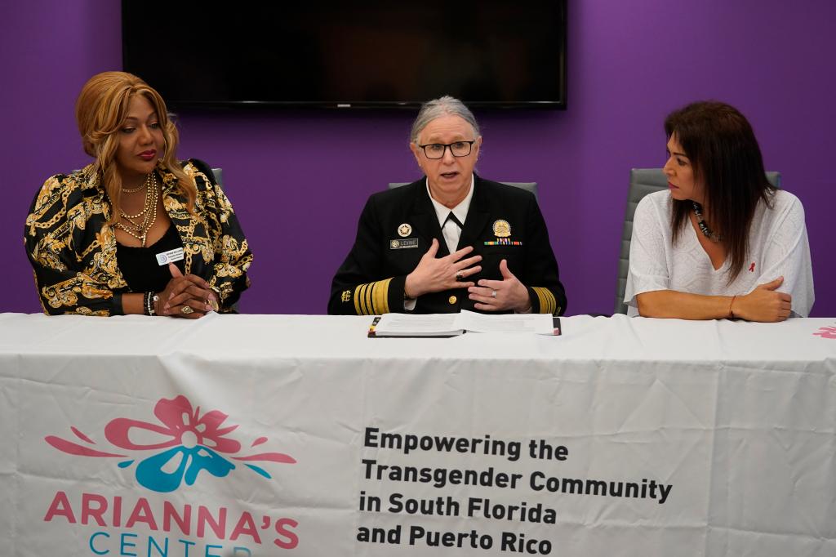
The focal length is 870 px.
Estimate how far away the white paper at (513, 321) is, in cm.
206.4
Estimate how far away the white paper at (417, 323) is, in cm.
204.5
